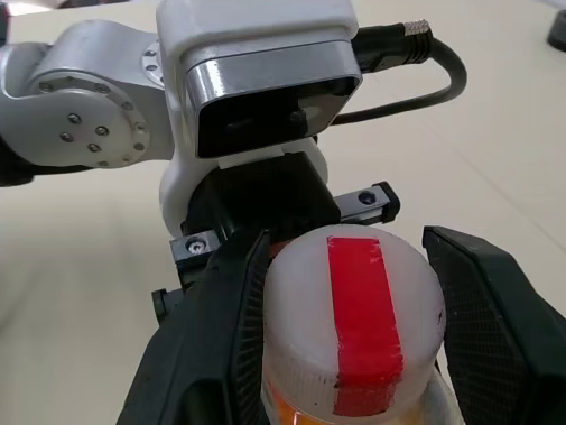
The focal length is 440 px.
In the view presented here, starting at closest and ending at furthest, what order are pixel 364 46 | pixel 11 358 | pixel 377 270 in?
pixel 377 270
pixel 364 46
pixel 11 358

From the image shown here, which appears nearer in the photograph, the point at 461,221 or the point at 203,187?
the point at 203,187

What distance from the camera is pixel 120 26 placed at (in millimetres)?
185

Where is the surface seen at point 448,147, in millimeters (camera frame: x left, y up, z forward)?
(-148, 58, 385)

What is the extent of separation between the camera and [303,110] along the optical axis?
103 mm

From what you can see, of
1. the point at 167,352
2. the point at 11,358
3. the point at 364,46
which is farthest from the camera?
the point at 11,358

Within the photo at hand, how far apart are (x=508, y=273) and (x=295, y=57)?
0.195ft

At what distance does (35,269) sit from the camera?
29.7cm

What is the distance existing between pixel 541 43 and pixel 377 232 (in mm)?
586

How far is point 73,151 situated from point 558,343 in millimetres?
193

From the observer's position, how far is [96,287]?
0.942 feet

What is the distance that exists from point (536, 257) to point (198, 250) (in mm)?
267

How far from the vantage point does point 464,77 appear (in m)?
0.142

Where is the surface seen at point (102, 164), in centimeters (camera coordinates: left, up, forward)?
(8.2, 2.2, 20.3)

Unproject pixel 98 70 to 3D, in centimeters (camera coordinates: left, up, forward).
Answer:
(7.1, 5.5, 17.0)

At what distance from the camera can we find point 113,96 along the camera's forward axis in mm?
175

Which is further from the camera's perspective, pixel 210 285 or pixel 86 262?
pixel 86 262

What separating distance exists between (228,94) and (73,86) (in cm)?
11.1

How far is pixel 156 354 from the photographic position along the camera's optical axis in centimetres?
6.5

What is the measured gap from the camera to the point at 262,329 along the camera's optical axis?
8.5cm

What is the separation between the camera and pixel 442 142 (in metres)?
0.388

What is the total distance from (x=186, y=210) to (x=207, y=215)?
0.017 m

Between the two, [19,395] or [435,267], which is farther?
[19,395]
